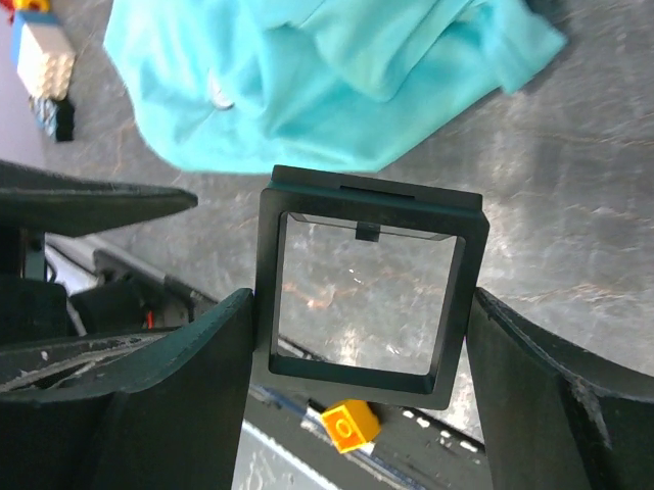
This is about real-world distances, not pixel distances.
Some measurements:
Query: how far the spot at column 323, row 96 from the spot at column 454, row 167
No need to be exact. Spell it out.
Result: nine centimetres
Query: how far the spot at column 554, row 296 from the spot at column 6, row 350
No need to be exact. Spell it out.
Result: twenty-three centimetres
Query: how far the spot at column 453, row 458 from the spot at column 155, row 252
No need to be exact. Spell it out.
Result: thirty-six centimetres
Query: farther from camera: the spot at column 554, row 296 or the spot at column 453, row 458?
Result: the spot at column 453, row 458
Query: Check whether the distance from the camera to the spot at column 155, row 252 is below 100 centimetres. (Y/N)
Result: Y
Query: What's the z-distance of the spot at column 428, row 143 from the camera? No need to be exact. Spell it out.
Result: twenty-four centimetres
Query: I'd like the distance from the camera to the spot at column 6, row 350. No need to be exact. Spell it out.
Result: sixteen centimetres
